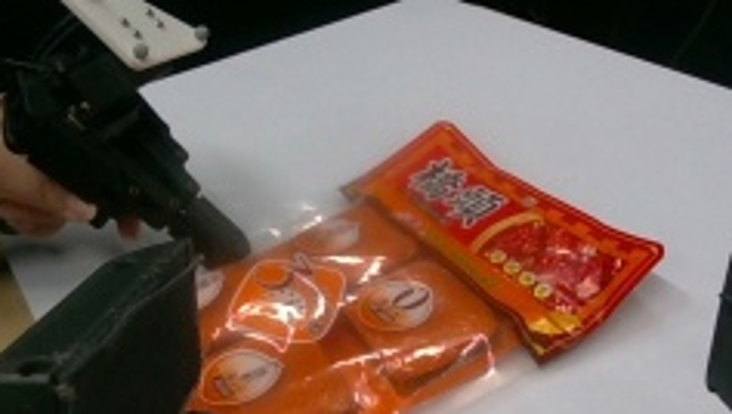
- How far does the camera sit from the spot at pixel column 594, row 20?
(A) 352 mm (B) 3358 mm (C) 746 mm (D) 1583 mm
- D
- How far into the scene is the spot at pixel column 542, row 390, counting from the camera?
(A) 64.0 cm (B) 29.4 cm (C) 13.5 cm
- B
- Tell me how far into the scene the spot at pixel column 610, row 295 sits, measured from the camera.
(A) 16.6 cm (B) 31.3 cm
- B
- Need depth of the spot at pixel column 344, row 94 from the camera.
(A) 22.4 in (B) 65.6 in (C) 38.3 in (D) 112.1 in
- A
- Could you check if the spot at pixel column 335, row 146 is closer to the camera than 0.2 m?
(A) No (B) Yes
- A
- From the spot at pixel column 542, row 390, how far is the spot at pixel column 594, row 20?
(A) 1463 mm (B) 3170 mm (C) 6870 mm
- A
